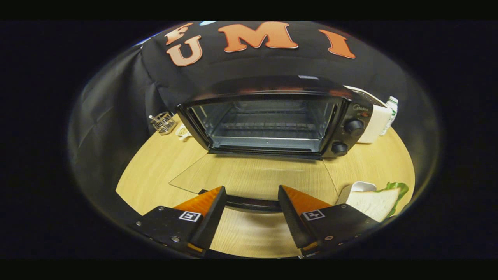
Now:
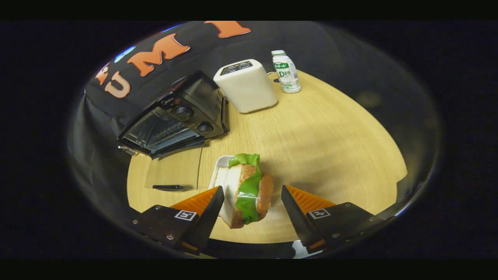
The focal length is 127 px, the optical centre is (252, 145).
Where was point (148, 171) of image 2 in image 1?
[188, 165]
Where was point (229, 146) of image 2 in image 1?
[340, 171]
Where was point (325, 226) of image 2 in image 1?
on the gripper
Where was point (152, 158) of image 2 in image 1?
[209, 151]
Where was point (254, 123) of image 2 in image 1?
[360, 155]
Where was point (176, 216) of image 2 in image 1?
on the gripper
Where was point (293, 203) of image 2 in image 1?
on the gripper
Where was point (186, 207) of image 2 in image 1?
on the gripper
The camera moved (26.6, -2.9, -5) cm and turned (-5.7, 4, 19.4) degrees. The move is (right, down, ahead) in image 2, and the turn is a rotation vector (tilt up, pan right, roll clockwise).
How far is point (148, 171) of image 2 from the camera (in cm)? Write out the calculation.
In image 1: (188, 165)
Lens distortion: too large to triangulate
Estimated depth ≈ 41.9 cm
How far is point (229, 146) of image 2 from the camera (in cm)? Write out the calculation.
In image 1: (340, 171)
Lens distortion: too large to triangulate
Estimated depth ≈ 32.3 cm
